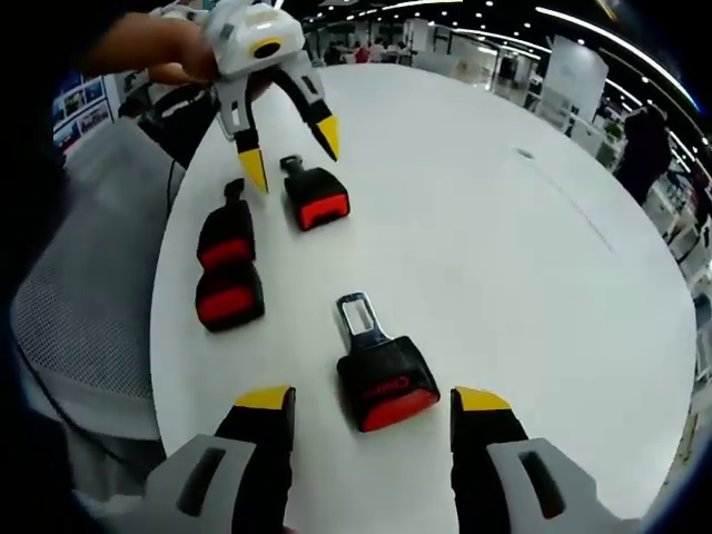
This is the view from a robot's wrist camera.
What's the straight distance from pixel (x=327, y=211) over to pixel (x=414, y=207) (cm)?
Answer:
about 9.1 centimeters
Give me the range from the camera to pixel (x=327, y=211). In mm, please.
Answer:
about 210 millimeters
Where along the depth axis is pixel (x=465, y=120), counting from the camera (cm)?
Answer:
about 41.7 centimeters
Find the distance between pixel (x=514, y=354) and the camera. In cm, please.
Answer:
about 15.0 centimeters
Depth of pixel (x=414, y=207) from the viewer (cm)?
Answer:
about 23.7 centimeters
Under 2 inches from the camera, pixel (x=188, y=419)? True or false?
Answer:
false
